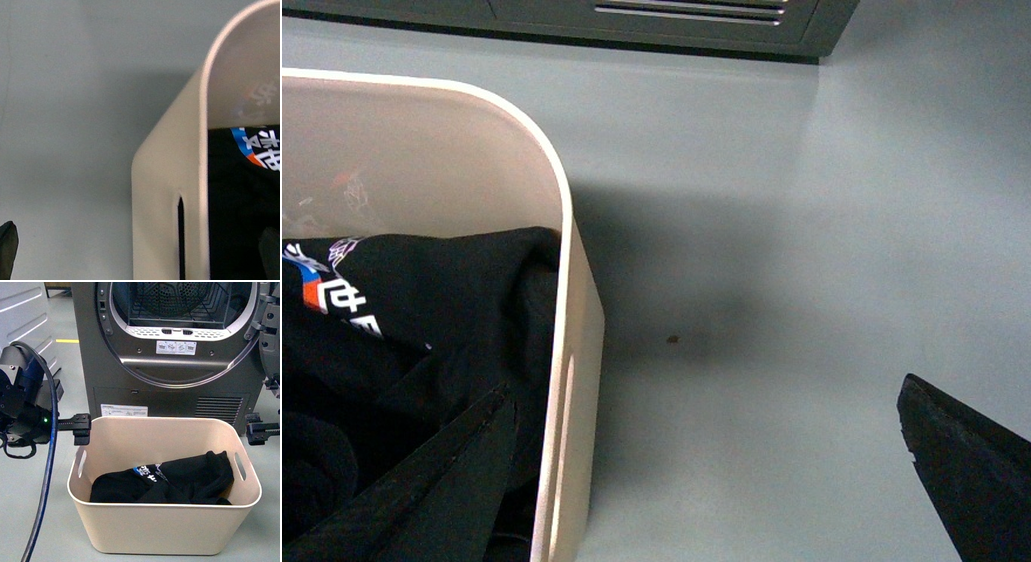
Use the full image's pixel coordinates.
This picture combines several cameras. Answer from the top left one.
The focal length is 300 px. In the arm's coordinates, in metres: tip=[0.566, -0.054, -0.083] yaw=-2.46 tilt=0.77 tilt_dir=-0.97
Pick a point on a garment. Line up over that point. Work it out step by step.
Garment: at (244, 204)
Where the gripper would land: (96, 247)
Error right in the image ≈ 0.145 m
Error up in the image ≈ 0.044 m
Image right, in the arm's axes = (cos(yaw), sin(yaw)) = (cos(-2.46), sin(-2.46)) = (-0.777, -0.630)
Image up, in the arm's axes = (-sin(yaw), cos(yaw)) = (0.630, -0.777)
Move = error right × image right + error up × image up = 0.145 × (-0.777, -0.630) + 0.044 × (0.630, -0.777) = (-0.085, -0.126) m
Target = tip + move = (0.566, -0.054) + (-0.085, -0.126) = (0.481, -0.180) m
Distance to move = √((-0.085)² + (-0.126)²) = 0.152 m
Lined up before moving (within 0.02 m)? 0.152 ≥ 0.02, so no
